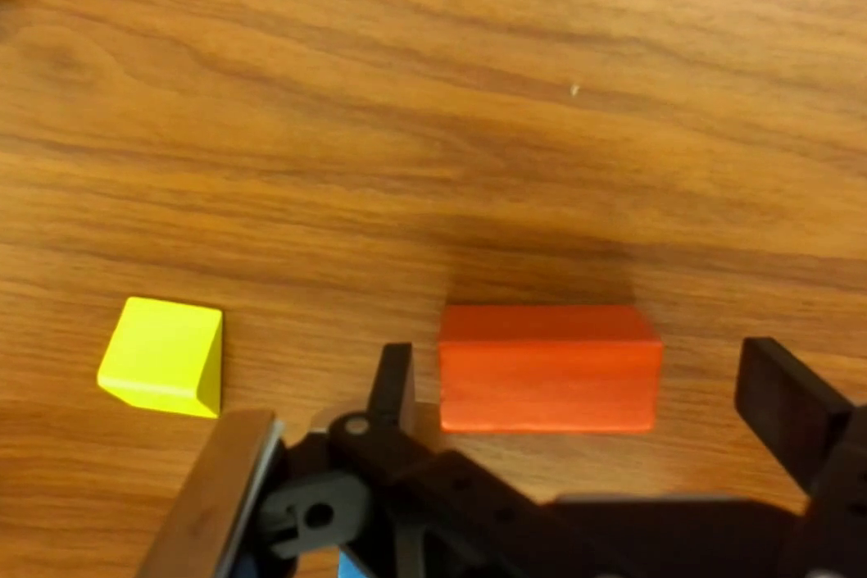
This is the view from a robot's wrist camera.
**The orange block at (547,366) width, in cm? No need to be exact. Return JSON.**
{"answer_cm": 4}

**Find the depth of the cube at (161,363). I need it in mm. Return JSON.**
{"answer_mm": 179}

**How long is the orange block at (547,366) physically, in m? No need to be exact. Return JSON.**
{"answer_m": 0.06}

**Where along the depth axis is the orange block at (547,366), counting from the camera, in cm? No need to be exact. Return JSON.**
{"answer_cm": 16}

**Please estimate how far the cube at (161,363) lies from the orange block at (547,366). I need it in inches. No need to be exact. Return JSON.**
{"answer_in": 4}

